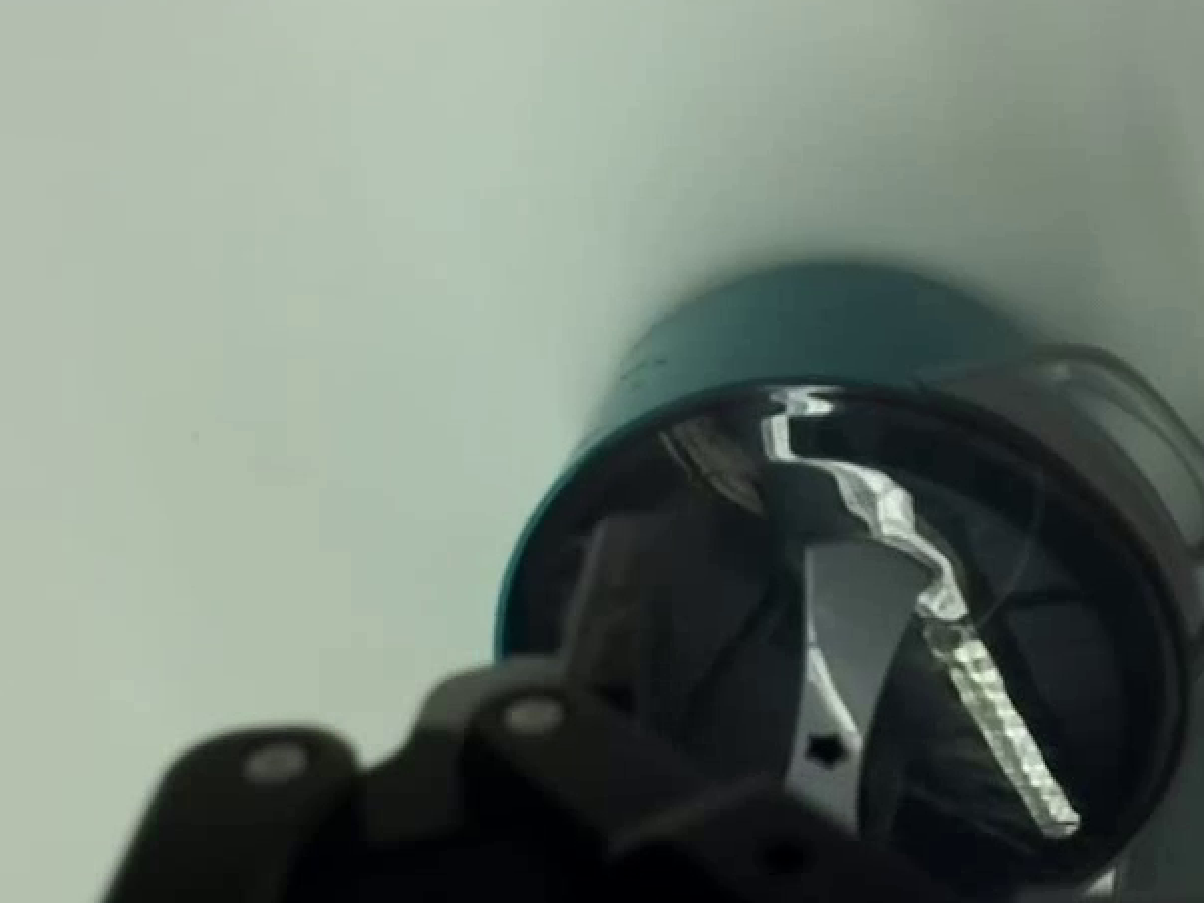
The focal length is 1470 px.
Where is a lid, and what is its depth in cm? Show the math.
Position in the image: (825, 572)
Edge pixels: (584, 460), (1175, 750)
Size in the image = sqrt((1175 - 584)^2 + (750 - 460)^2) = 658 px
Actual size: about 10.7 cm
Depth = focal length * actual size / size in the image = 1470 * 10.7 / 658 = 23.9 cm
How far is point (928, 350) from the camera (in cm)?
24.8
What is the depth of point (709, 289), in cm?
31.1
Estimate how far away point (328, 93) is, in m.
0.301
